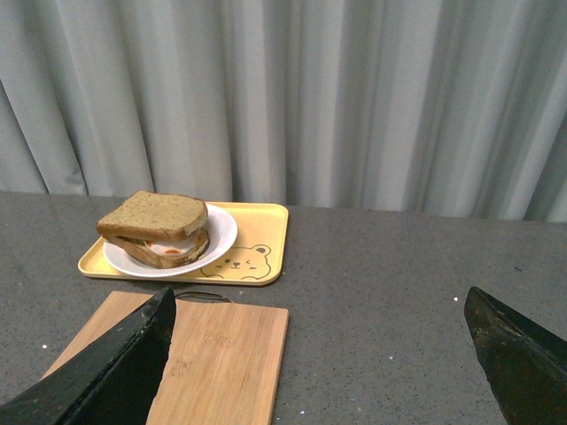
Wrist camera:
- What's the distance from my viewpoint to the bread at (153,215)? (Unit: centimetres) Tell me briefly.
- The depth of the bread at (153,215) is 51.3cm.
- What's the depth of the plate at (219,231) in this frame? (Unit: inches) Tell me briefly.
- From where the picture was taken, the plate at (219,231) is about 22.8in away.
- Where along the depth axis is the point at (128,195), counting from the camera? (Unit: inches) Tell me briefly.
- Measured from the camera, the point at (128,195) is 29.0in away.
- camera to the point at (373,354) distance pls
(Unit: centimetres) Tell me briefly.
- The point at (373,354) appears at a camera distance of 40.3cm.
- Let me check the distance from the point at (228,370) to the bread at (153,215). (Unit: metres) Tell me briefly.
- The bread at (153,215) lies at a distance from the point at (228,370) of about 0.256m.
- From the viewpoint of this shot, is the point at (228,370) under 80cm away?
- Yes
